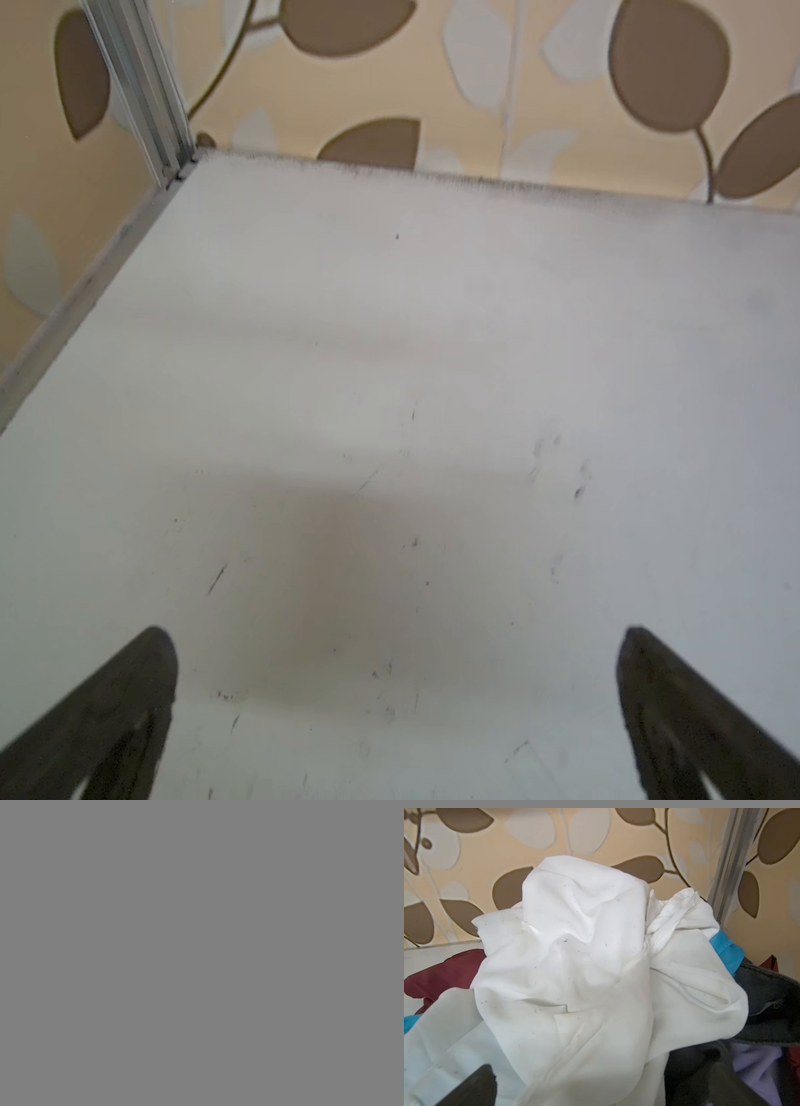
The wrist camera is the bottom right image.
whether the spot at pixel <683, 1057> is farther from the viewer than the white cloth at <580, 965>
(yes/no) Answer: no
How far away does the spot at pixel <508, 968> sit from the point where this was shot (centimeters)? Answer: around 19.4 centimeters
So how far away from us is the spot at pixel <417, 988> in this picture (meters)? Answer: around 0.303 meters
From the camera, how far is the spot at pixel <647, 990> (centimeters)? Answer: around 15.1 centimeters
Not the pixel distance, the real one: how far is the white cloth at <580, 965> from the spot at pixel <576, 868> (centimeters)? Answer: around 9.6 centimeters
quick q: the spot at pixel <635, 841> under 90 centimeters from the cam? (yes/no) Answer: yes
